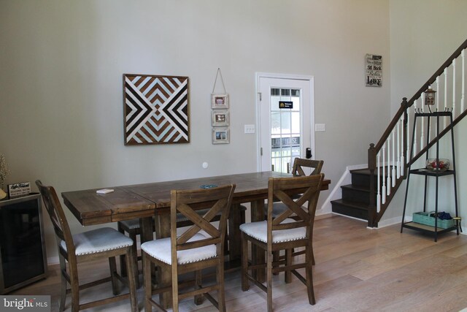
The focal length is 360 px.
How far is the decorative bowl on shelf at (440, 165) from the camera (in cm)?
427.7
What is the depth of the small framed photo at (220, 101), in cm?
432.4
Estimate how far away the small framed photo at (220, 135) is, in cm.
437.1
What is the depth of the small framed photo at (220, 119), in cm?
435.2
